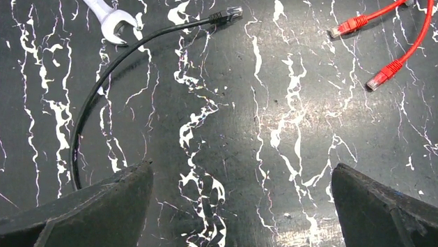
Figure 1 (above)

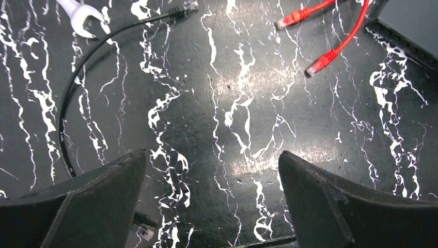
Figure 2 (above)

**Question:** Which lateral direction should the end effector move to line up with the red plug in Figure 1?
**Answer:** right

